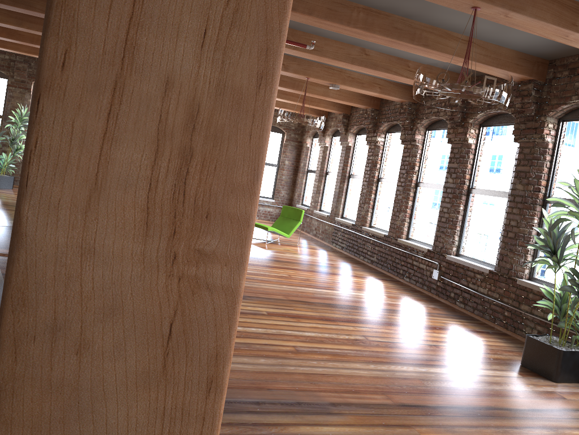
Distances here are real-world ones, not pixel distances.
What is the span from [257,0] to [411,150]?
8.65 m

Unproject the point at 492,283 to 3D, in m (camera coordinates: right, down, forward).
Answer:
(2.65, 1.16, 6.55)

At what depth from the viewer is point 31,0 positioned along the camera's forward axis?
277 inches

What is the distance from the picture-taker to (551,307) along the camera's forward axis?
16.7 feet

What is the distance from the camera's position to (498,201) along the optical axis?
22.7ft

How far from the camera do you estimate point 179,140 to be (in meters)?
0.64

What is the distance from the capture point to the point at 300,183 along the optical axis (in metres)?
14.6

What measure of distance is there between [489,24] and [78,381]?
5.62 m

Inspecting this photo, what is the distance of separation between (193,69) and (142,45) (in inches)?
2.7

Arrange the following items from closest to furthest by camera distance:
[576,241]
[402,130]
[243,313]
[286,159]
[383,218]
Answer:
1. [243,313]
2. [576,241]
3. [402,130]
4. [383,218]
5. [286,159]

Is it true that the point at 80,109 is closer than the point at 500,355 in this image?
Yes

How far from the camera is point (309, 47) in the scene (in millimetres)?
6093

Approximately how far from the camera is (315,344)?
452 cm

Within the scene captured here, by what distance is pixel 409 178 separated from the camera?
29.5 ft

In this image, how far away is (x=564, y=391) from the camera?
4403mm

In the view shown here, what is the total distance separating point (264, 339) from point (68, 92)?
4057 mm

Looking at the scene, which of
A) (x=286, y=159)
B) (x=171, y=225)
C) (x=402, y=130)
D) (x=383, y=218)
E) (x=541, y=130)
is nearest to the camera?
(x=171, y=225)

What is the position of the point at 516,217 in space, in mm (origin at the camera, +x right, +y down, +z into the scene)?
(2868, 289, 6327)

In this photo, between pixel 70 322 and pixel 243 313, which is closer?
pixel 70 322

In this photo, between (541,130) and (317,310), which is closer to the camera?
(317,310)

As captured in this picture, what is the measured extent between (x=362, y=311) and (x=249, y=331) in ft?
6.33

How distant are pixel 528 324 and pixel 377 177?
4.93 metres

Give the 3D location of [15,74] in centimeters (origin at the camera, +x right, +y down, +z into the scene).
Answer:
(-682, -298, 1247)
